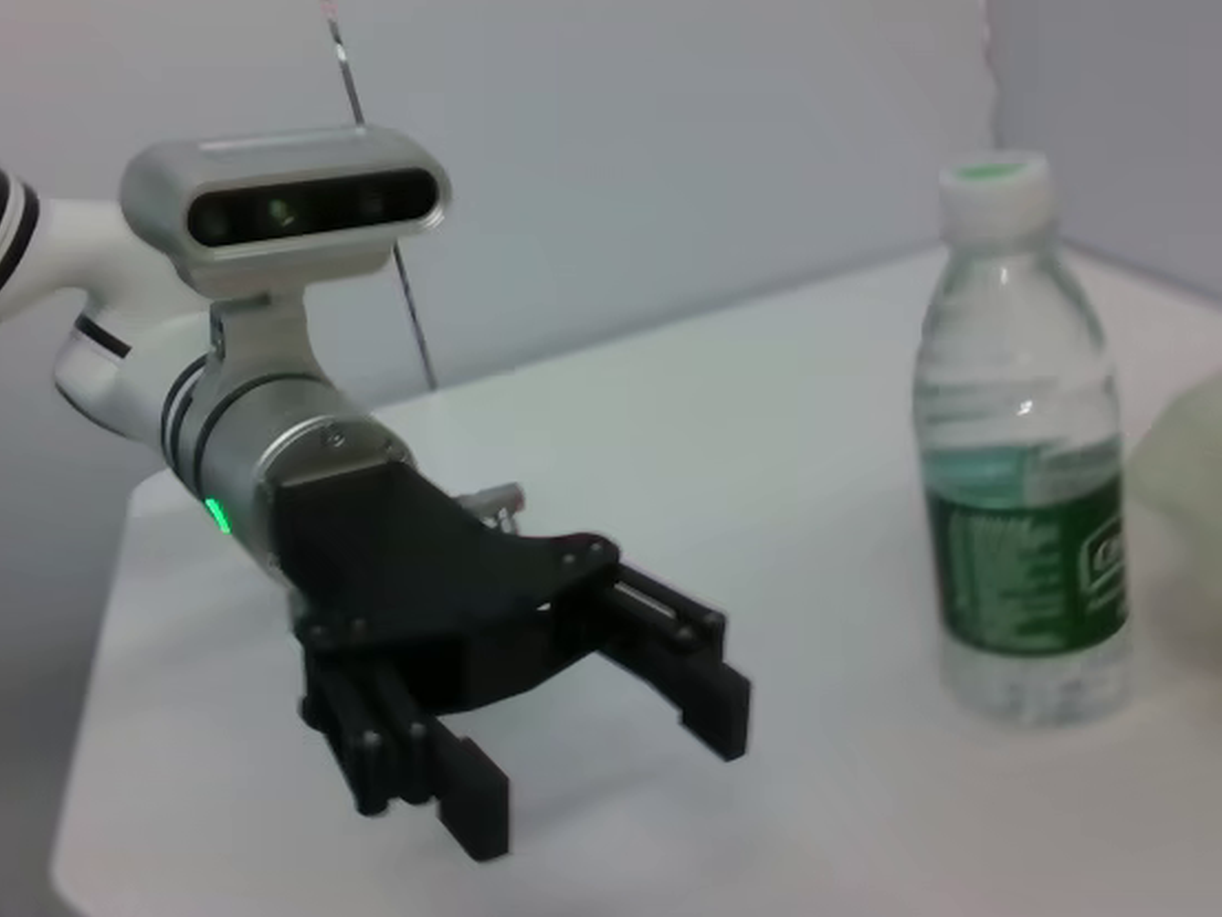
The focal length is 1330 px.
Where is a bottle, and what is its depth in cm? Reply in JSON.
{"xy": [1024, 456], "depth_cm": 40.0}
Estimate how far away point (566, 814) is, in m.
0.448
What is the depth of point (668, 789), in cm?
44.9
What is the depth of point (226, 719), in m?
0.552
